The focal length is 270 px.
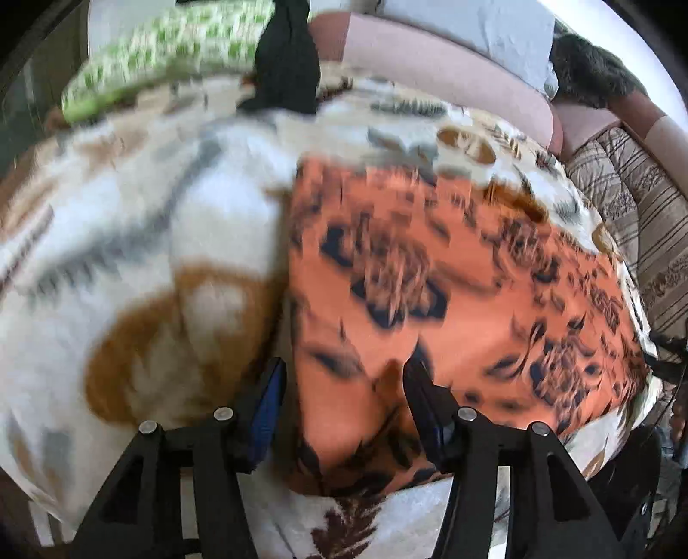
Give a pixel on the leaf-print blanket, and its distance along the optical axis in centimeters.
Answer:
[151,241], 15.7 centimeters

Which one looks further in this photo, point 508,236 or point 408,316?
point 508,236

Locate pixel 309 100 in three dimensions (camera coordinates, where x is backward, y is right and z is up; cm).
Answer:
(-31.4, -5.0, 29.0)

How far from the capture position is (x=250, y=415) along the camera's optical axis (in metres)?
0.07

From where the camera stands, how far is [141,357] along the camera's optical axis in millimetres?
117

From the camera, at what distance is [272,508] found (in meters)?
0.10

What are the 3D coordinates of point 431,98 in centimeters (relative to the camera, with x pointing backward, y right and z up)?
(-43.1, 19.1, 42.5)

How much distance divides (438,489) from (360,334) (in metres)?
0.11

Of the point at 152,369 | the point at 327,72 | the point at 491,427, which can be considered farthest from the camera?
the point at 327,72

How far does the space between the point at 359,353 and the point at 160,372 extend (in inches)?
4.31

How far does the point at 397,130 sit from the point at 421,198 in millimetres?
227

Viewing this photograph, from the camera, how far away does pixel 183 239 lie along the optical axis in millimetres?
141

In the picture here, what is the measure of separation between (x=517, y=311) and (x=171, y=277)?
230mm

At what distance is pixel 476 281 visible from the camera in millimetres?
152

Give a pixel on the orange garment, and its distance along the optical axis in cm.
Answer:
(452, 301), 13.8 cm

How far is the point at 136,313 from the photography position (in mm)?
129

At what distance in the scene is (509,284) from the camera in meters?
0.16

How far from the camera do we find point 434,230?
17.2 cm

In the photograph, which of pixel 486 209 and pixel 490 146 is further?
pixel 490 146
